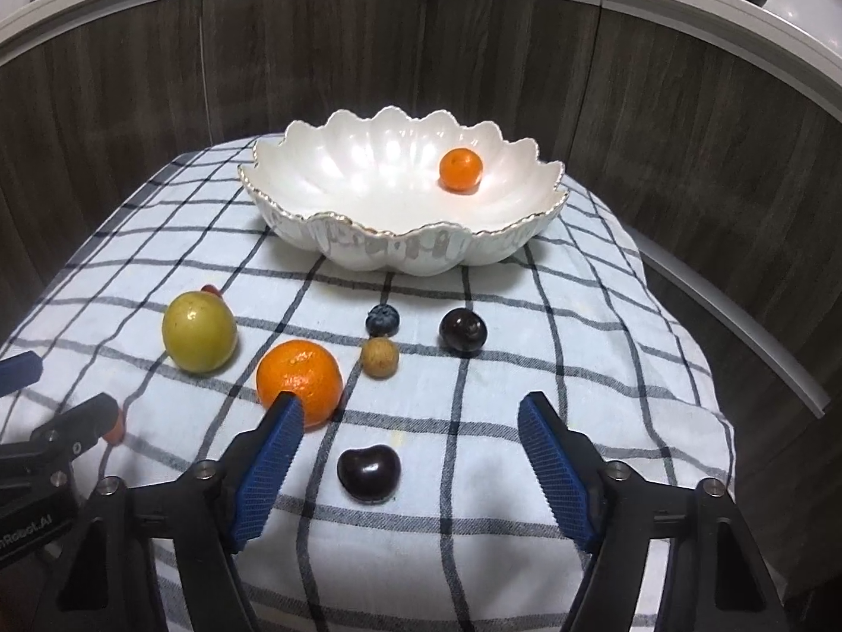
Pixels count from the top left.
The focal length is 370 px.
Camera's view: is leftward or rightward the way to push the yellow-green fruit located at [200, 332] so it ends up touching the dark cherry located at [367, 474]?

rightward

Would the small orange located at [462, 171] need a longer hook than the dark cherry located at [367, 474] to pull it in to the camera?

yes

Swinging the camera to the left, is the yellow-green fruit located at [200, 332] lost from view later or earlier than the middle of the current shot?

later

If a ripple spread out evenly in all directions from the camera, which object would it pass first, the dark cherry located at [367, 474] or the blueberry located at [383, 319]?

the dark cherry

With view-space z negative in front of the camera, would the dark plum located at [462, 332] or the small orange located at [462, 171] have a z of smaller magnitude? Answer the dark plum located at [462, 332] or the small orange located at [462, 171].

the dark plum

